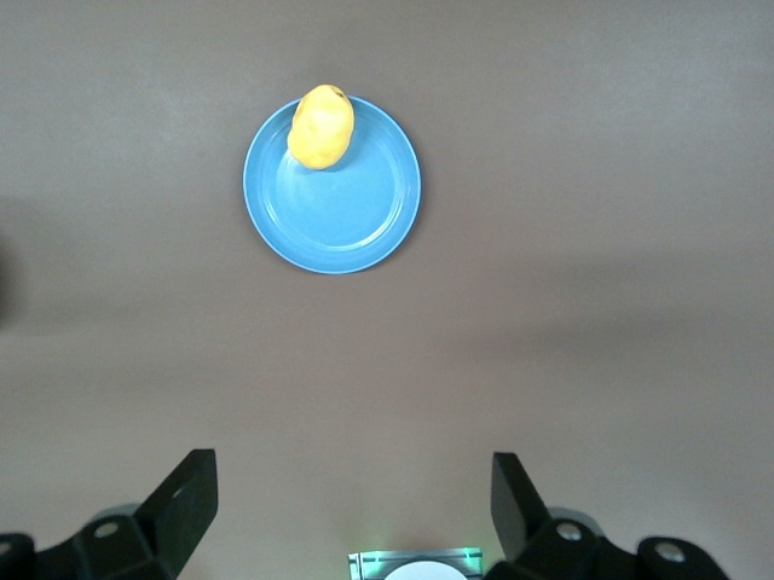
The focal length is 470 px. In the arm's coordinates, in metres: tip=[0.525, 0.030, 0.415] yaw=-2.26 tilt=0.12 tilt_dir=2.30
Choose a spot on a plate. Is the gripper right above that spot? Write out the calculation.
Plate: at (334, 220)
Where the gripper would land: (383, 261)
Error right in the picture ≈ -0.056 m
Error up in the picture ≈ 0.051 m
Picture right, in the arm's axes = (cos(yaw), sin(yaw)) = (cos(-2.26), sin(-2.26)) = (-0.636, -0.772)
Picture up, in the arm's axes = (-sin(yaw), cos(yaw)) = (0.772, -0.636)
Move = error right · picture right + error up · picture up = -0.056 · (-0.636, -0.772) + 0.051 · (0.772, -0.636) = (0.075, 0.011) m
Target = tip + move = (0.525, 0.030) + (0.075, 0.011) = (0.600, 0.041) m
Length of the move = √(0.075² + 0.011²) = 0.076 m
Lined up (within 0.02 m)? 0.076 ≥ 0.02, so no
